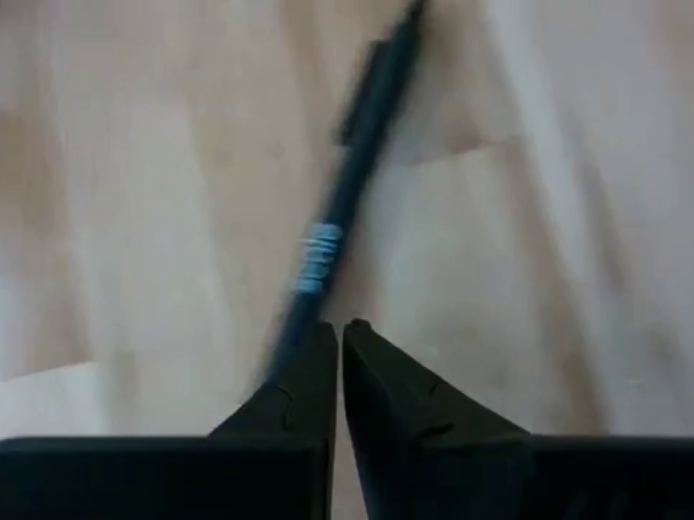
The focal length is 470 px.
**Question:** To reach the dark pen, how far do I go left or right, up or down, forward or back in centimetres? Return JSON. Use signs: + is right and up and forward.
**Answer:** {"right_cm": 1.3, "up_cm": 6.5, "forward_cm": 3.5}

